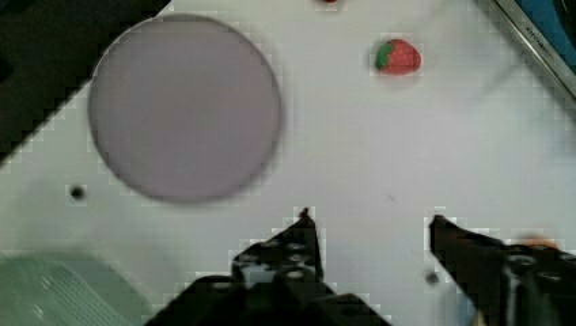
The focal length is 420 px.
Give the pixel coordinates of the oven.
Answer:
[537, 34]

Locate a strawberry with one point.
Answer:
(397,56)

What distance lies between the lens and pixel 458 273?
0.513 feet

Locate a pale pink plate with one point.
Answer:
(184, 107)

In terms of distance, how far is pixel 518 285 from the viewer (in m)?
0.12

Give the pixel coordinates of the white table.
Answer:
(353, 136)

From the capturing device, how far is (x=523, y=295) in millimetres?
115
